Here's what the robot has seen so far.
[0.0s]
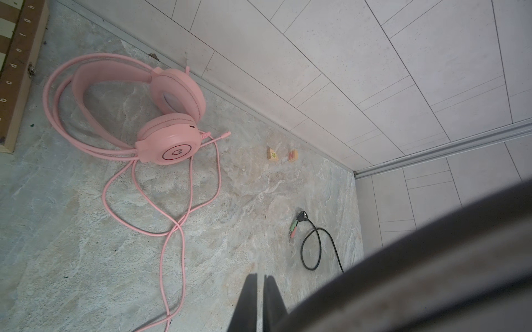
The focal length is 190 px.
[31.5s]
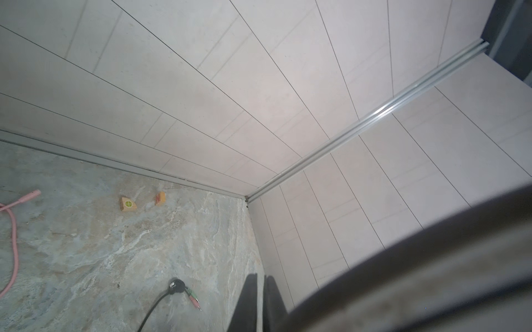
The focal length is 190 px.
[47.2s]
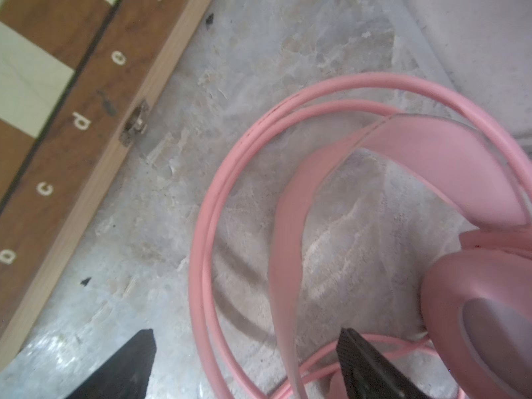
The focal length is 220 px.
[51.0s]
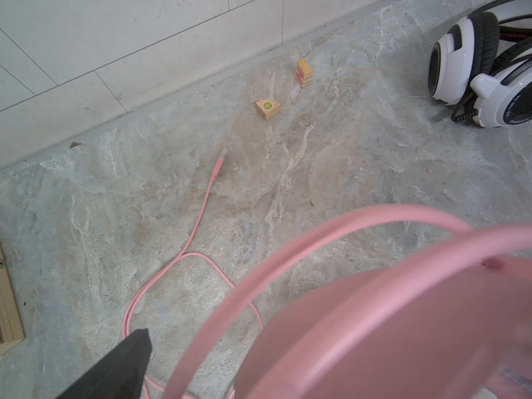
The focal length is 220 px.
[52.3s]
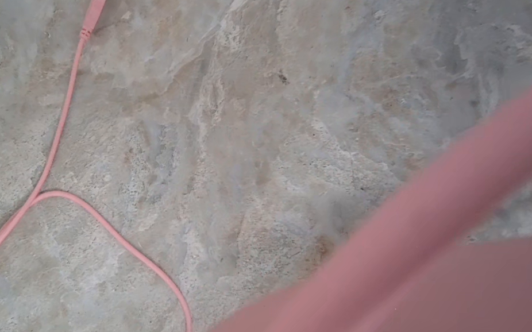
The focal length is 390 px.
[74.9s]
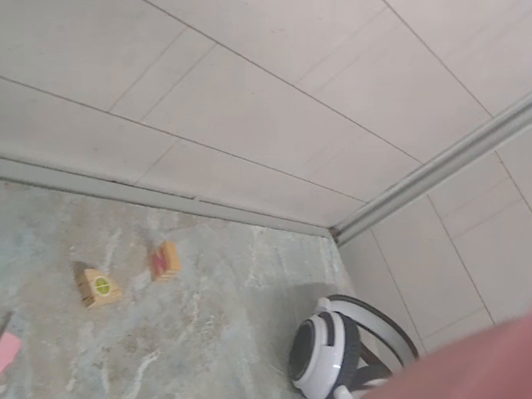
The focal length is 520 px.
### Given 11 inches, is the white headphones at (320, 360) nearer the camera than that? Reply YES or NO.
NO

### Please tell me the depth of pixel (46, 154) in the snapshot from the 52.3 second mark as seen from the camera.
about 10.5 inches

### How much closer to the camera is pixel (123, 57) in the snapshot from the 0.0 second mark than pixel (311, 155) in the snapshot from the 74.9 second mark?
15.6 inches

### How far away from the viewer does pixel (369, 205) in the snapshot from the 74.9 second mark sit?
about 36.9 inches

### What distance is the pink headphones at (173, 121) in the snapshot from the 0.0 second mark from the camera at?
about 11.7 inches

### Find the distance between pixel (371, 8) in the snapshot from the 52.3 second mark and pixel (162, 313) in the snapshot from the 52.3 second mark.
about 10.0 inches

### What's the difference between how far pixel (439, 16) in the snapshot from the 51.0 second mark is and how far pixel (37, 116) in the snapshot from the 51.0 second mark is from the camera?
about 3.8 inches

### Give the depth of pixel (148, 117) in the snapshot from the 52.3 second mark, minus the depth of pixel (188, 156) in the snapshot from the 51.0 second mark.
-3.5 inches

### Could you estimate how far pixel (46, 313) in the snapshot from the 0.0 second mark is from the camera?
about 9.3 inches

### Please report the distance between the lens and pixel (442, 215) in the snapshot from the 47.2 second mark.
about 6.9 inches

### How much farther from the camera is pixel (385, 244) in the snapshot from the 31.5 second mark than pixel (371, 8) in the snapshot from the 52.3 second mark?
11.4 inches

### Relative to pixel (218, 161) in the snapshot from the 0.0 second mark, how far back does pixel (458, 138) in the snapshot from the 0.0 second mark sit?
about 7.7 inches

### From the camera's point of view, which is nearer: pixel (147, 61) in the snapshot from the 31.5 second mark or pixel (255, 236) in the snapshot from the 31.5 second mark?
pixel (147, 61) in the snapshot from the 31.5 second mark

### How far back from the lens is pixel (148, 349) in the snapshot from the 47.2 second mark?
about 3.5 inches

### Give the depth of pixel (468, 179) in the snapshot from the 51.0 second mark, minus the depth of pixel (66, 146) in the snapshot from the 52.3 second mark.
3.0 inches

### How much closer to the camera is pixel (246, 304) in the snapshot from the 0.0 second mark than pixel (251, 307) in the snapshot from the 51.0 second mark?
8.4 inches

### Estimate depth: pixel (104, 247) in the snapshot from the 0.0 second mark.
about 11.2 inches

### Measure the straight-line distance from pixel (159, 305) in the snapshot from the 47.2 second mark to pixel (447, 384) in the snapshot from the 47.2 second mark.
about 9.2 inches

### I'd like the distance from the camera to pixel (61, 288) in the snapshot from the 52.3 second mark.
about 10.1 inches

